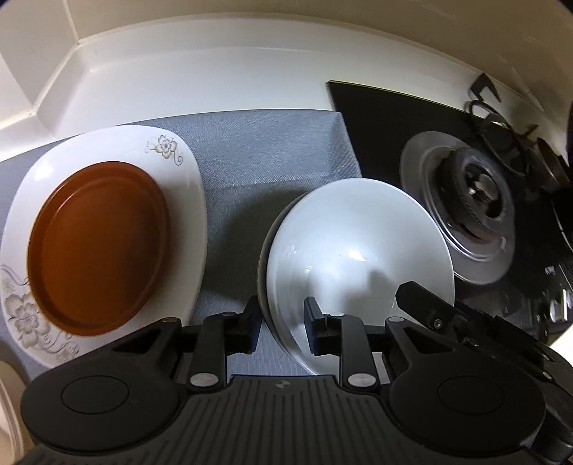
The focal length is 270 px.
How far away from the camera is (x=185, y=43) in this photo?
0.273 meters

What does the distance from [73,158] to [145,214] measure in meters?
0.106

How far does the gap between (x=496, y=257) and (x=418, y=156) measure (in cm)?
15.7

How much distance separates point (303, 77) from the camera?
0.292 m

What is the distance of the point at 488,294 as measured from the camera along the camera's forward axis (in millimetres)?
239

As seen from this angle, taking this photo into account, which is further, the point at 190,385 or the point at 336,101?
the point at 336,101

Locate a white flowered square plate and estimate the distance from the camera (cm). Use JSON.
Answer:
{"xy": [179, 165], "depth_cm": 19.9}

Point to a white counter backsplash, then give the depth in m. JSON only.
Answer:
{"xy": [215, 72], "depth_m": 0.275}

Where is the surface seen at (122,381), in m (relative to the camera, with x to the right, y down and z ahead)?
(-0.042, 0.037, 0.053)

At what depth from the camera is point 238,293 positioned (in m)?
0.203

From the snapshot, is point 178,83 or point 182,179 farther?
point 178,83

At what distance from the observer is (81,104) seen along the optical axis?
0.235 m

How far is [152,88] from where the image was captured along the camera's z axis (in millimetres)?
255

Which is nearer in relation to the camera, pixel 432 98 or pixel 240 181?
pixel 240 181

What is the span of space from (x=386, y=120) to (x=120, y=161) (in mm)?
295

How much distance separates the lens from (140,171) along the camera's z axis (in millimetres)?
194

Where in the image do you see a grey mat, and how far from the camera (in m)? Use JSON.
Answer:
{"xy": [251, 154], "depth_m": 0.239}

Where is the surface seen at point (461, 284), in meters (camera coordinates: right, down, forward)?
(0.186, 0.048, 0.237)

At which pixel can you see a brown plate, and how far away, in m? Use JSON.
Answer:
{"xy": [97, 243], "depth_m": 0.182}

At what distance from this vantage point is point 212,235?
0.213 meters

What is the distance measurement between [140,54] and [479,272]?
1.670ft
